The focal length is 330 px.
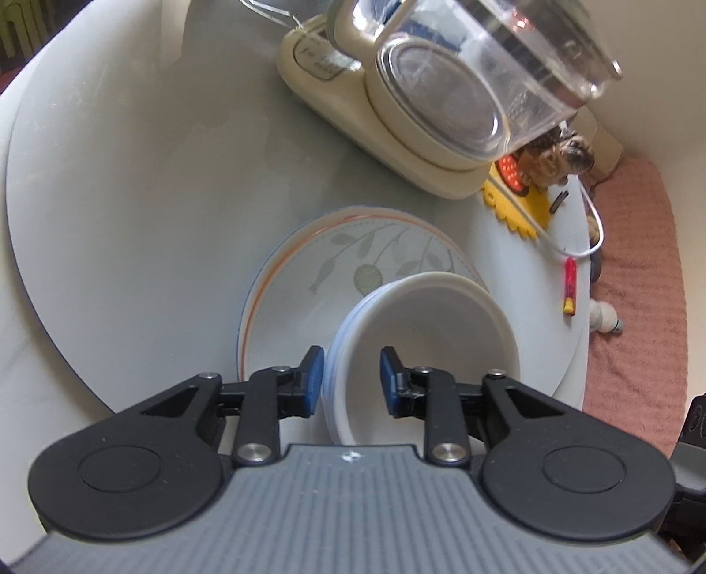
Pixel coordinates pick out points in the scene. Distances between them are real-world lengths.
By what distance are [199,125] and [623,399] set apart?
1.534 m

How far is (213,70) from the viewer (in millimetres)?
233

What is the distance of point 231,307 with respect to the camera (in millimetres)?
207

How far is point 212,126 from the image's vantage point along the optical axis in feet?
0.734

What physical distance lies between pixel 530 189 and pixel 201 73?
40.8 centimetres

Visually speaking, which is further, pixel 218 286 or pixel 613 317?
pixel 613 317

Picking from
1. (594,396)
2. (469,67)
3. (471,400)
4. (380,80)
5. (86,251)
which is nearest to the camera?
(471,400)

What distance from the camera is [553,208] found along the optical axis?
1.349 ft

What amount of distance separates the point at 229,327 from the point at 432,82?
0.242 meters

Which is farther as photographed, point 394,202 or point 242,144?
point 394,202

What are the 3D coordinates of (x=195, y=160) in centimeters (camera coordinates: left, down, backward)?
(11.4, -8.8, -21.3)

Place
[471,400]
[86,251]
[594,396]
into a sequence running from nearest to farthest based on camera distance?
[471,400]
[86,251]
[594,396]

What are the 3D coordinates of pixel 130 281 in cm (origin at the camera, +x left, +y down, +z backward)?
(13.9, 0.0, -17.6)

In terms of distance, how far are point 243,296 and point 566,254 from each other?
1.383ft

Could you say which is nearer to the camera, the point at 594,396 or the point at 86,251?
the point at 86,251

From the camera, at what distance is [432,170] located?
26.8cm

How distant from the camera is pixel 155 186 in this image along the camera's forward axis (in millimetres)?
192

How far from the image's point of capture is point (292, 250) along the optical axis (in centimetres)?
19.3

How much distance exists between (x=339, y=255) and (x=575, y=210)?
0.470 metres

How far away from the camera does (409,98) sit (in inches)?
9.15

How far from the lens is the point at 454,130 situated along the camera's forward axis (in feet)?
0.810

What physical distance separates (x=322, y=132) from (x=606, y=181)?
178.8cm

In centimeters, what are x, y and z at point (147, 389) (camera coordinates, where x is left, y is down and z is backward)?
(12.7, 6.7, -17.0)
